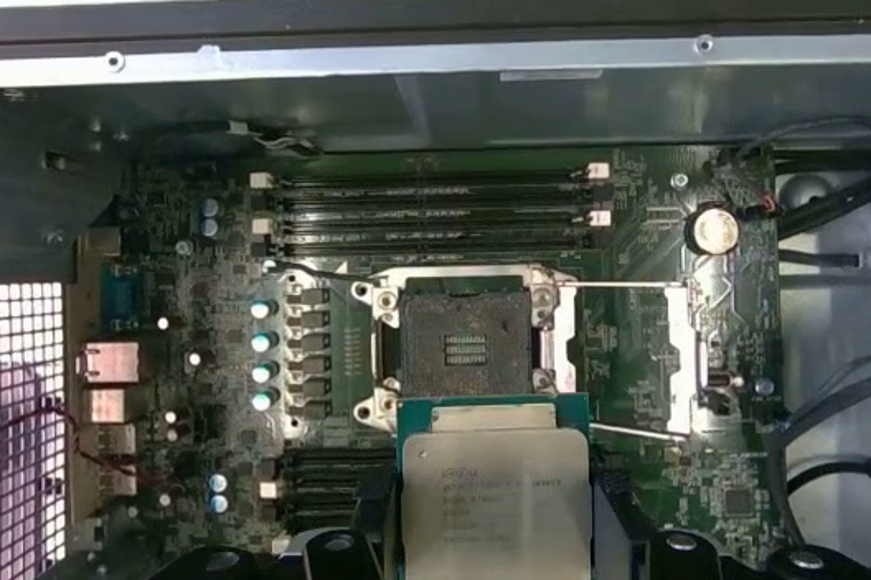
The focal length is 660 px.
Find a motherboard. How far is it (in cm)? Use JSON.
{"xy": [289, 294], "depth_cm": 30.0}
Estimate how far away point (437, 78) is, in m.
0.19
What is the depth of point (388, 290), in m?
0.29
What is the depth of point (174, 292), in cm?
30.1
